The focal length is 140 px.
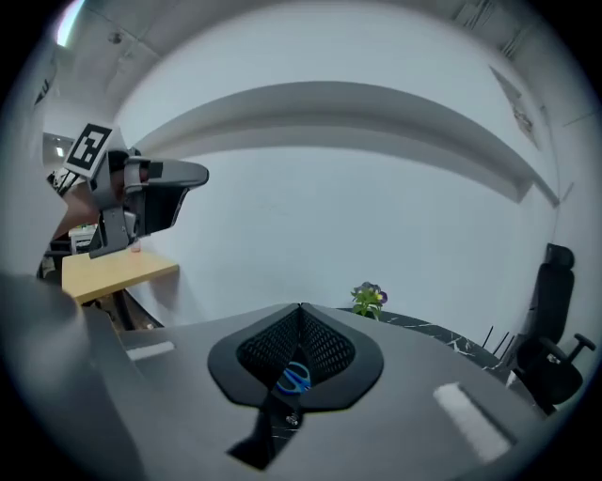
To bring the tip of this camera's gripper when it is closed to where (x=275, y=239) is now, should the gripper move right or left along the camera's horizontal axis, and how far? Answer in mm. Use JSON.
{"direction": "left", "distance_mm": 98}

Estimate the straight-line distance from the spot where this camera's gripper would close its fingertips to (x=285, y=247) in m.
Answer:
0.45

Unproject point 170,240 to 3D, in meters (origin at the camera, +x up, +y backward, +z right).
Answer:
(-0.020, -0.672, -0.782)

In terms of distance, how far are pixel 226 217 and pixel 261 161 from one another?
11.29 inches

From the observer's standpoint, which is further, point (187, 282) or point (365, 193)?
point (187, 282)

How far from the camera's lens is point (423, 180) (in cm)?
42.6

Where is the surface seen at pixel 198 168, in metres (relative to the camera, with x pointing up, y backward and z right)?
(0.091, -0.153, -0.138)

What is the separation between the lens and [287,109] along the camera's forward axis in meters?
0.46

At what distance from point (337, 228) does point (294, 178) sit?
0.819 feet

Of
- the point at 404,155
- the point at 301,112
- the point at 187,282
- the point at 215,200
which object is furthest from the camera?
the point at 187,282

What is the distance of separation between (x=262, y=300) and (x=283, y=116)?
804mm

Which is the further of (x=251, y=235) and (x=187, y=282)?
(x=187, y=282)

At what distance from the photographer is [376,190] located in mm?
468

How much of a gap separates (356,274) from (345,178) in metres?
0.36

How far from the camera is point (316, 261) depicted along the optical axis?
1.748 ft

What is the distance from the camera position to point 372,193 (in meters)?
0.47

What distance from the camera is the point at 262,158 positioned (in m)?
0.53

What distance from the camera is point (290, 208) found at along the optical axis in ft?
1.75

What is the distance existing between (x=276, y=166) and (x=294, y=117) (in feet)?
0.76

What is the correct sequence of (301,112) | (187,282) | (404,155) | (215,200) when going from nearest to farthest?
(404,155), (301,112), (215,200), (187,282)

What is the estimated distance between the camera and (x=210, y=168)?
0.58 metres

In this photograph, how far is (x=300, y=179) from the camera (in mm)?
515

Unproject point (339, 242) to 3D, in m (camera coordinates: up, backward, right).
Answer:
(-0.023, -0.512, 0.138)

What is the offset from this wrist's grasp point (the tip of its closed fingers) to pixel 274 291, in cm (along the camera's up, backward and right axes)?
(-18.2, -46.9, -11.0)

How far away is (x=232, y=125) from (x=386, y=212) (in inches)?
30.71

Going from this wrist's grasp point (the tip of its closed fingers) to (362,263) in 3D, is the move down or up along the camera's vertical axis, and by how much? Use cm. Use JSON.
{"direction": "down", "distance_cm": 4.8}

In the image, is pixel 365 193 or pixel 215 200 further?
pixel 215 200
